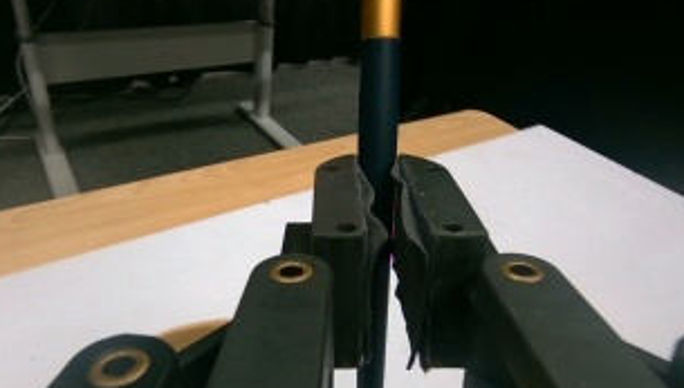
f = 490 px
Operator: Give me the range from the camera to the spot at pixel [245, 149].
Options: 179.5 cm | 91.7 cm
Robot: 179.5 cm
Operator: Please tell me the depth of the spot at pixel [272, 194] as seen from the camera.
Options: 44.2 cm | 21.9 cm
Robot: 44.2 cm
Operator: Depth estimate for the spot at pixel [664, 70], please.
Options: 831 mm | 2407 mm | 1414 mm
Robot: 831 mm
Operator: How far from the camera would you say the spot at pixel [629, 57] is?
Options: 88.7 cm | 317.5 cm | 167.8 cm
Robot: 88.7 cm
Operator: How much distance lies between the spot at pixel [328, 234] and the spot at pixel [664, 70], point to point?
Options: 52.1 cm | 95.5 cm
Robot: 95.5 cm
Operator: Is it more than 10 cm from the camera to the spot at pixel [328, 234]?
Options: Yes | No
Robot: No
